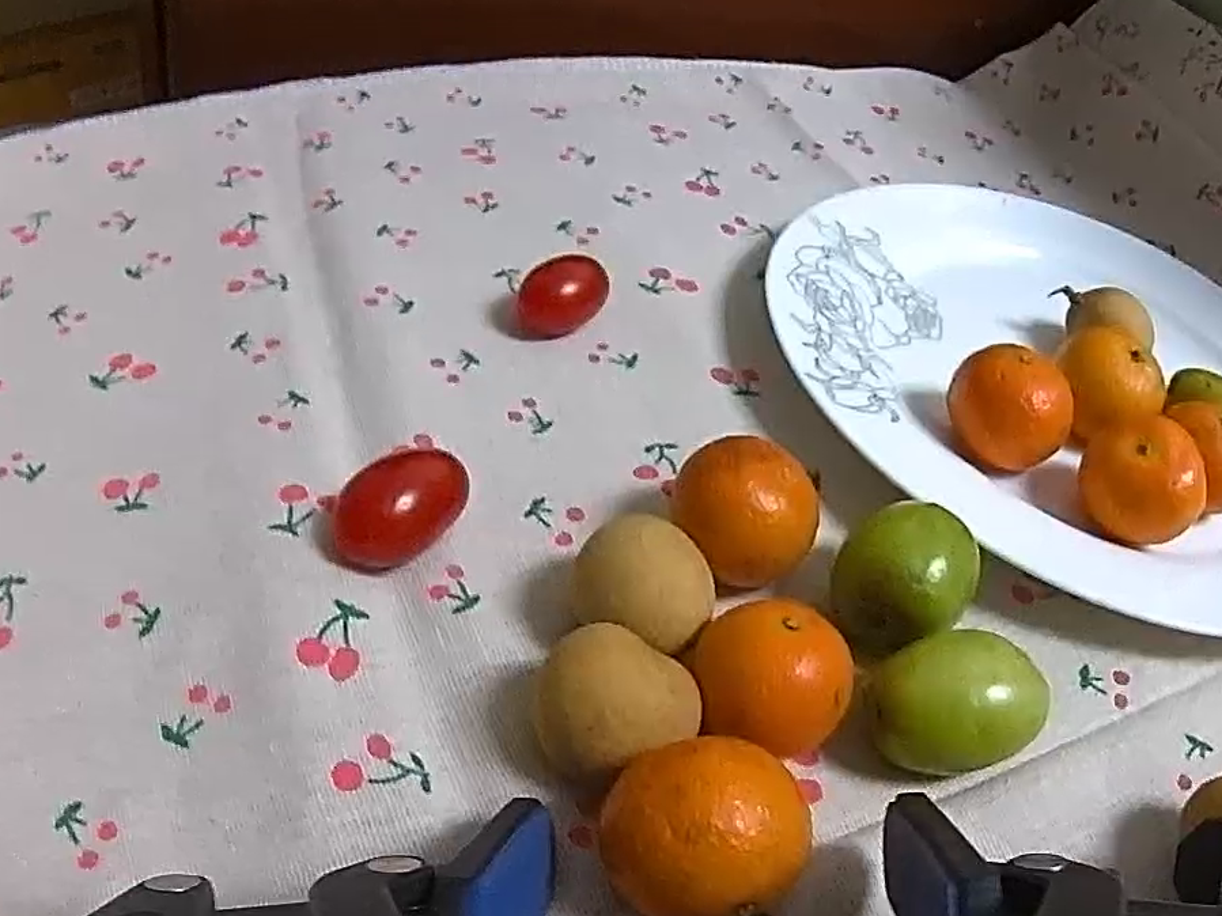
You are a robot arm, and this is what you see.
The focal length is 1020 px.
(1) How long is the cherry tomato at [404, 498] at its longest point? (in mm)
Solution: 31 millimetres
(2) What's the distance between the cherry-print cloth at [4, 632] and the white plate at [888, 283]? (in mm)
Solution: 259 millimetres
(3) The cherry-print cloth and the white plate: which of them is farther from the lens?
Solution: The white plate
